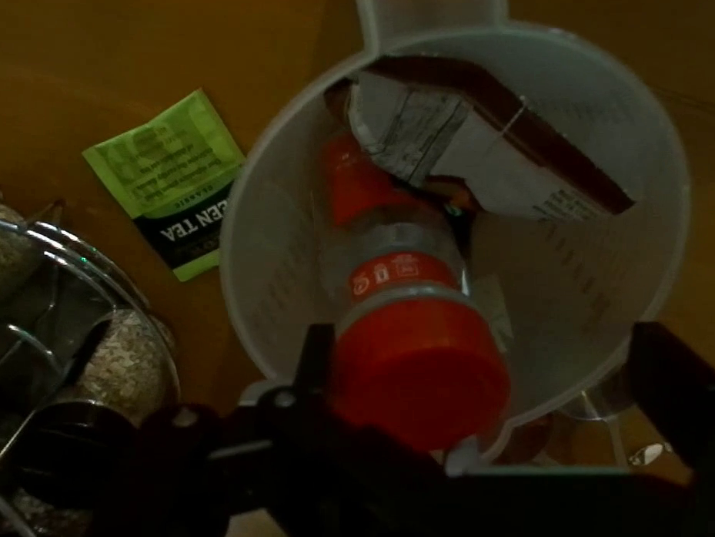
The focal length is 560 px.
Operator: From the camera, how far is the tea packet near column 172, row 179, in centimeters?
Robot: 27.7 cm.
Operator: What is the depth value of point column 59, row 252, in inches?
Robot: 11.0 in.
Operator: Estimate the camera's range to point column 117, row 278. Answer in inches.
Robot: 11.4 in.
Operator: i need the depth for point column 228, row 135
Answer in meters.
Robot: 0.268 m.
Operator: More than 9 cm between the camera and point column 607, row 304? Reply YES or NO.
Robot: YES.
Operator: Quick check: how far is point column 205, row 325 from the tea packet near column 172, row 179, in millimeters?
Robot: 85 mm.
